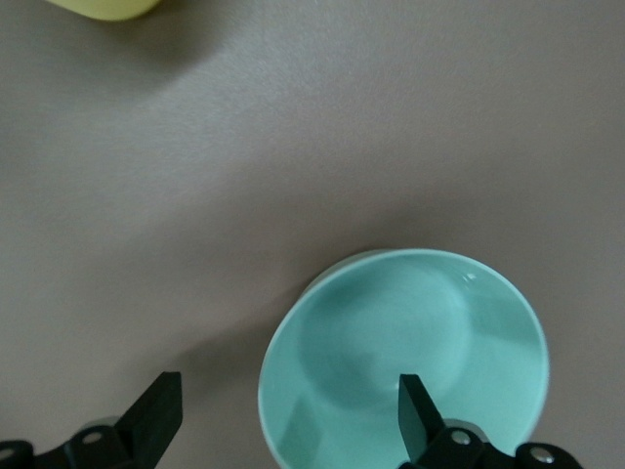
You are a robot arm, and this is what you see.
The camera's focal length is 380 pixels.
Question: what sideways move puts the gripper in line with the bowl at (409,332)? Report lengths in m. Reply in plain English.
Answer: The sideways correction needed to align the end effector with the bowl at (409,332) is 0.059 m to the right.

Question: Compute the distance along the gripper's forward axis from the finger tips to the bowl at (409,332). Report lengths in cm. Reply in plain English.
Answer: The approach depth from the fingertips to the bowl at (409,332) is about 3.3 cm.

